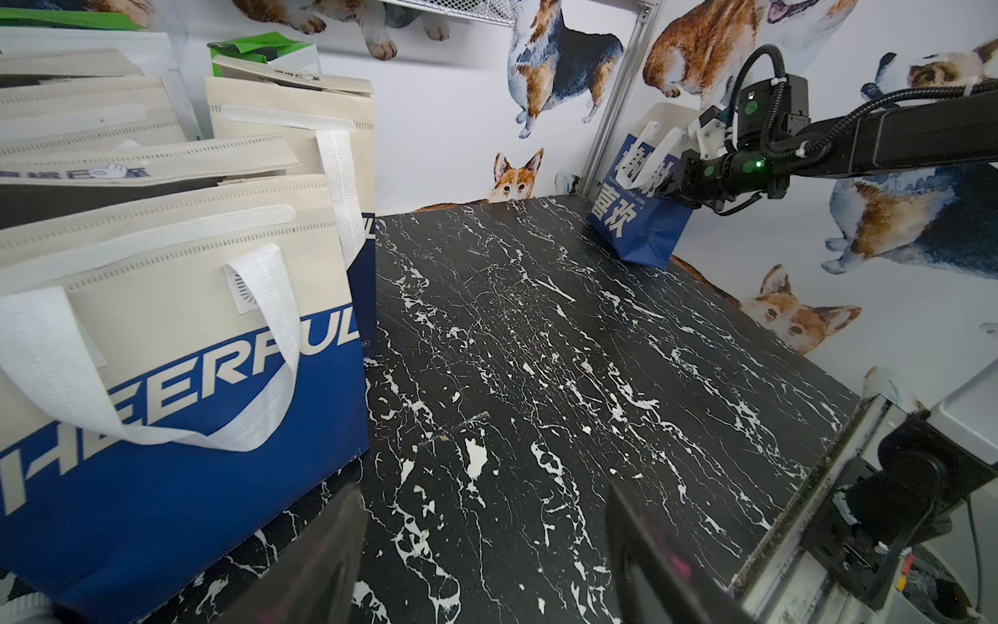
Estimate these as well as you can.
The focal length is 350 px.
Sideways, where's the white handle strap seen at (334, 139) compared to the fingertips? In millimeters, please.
Left 122 mm.
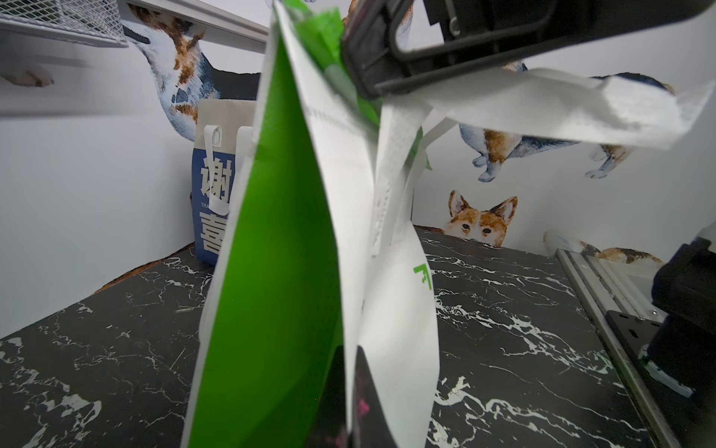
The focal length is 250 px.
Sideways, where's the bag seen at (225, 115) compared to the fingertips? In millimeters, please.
Left 186 mm.
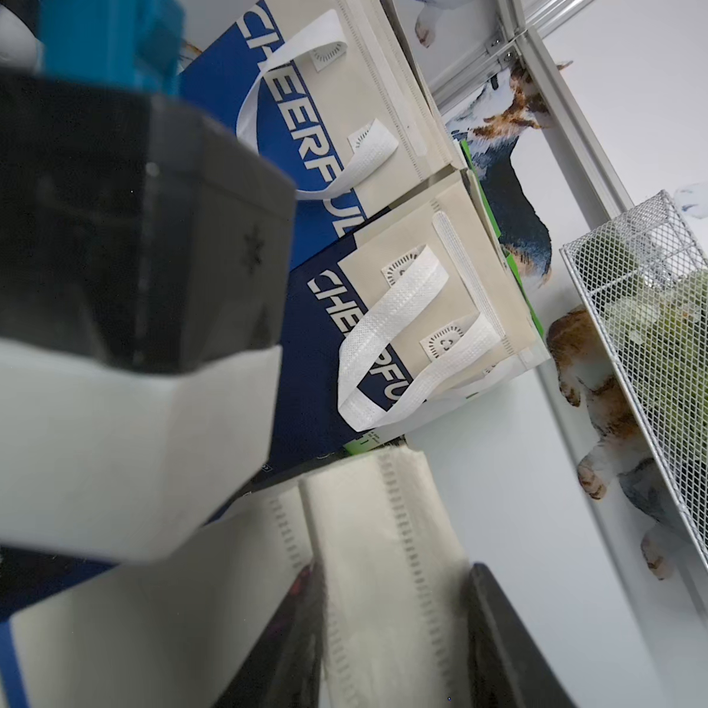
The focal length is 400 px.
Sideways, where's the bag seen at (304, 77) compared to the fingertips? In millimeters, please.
Left 80 mm.
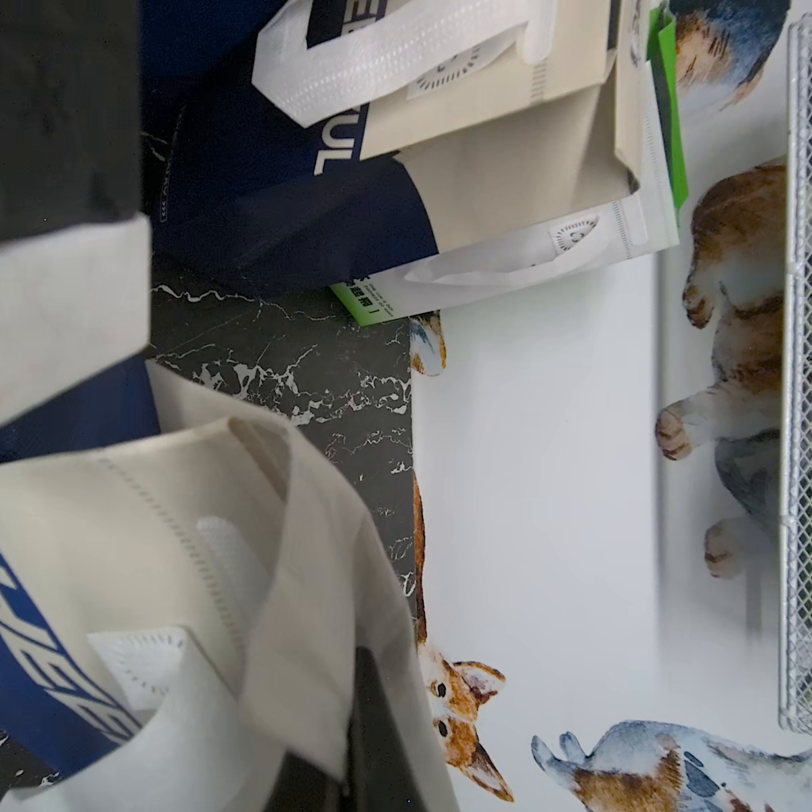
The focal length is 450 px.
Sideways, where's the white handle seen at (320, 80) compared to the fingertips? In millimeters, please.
Left 13 mm.
